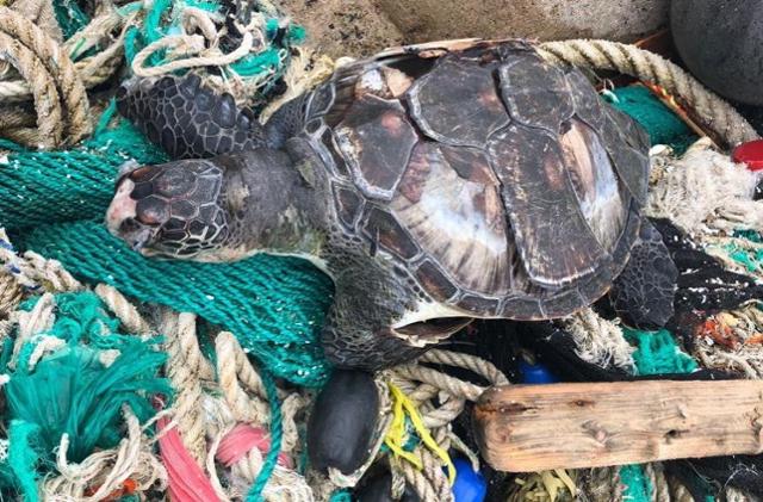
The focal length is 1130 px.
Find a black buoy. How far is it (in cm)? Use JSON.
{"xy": [343, 421], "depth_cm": 135.8}
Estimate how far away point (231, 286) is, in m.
1.390
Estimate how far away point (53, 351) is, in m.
1.274
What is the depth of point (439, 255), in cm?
134.2
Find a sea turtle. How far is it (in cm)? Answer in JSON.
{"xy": [413, 193], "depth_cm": 133.7}
